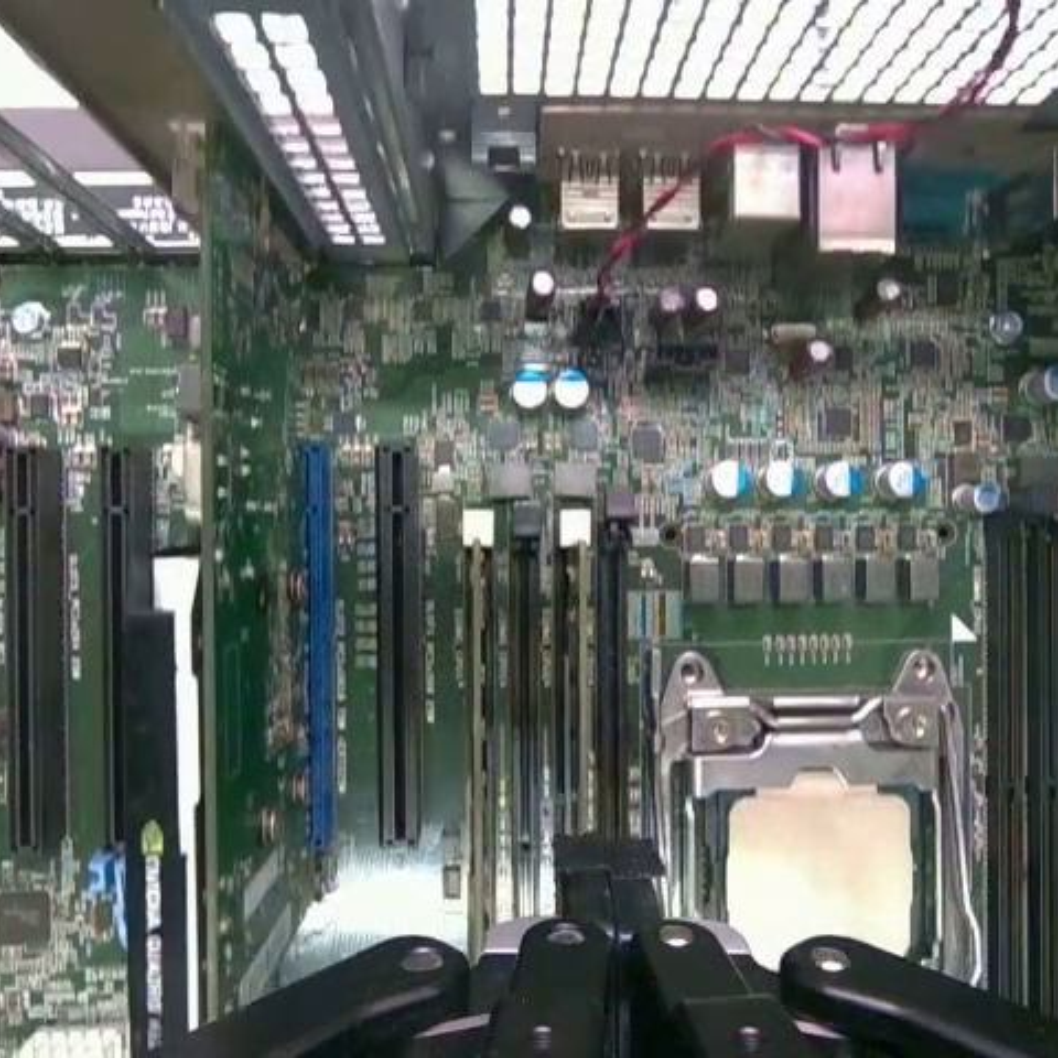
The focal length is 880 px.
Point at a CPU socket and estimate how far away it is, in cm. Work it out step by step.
Location: (816, 847)
Edge pixels: (651, 815), (966, 815)
Apparent size = 966 - 651 = 315 px
Actual size: about 7.4 cm
Depth = focal length * actual size / apparent size = 880 * 7.4 / 315 = 20.7 cm
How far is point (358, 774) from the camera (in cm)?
20.2
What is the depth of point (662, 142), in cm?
18.2
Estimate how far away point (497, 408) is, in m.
0.203
